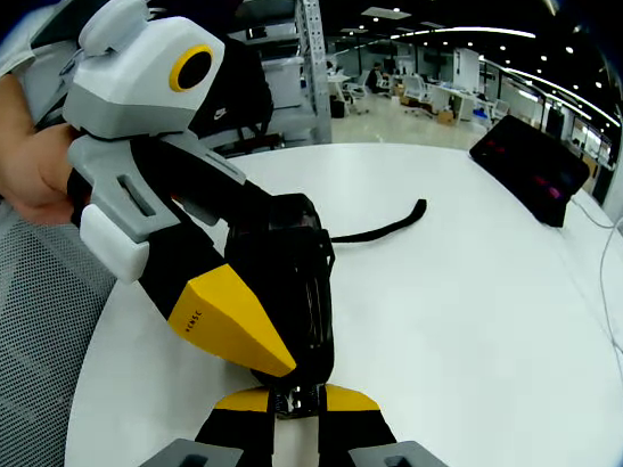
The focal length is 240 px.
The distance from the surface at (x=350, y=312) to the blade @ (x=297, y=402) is 3.0 inches.
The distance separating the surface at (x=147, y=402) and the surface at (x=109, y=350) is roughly 2.9 inches.
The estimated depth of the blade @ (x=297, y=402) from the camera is 4.0 inches.
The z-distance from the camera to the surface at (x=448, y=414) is 3.8 inches.
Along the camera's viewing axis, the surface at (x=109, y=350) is 5.4 inches out.
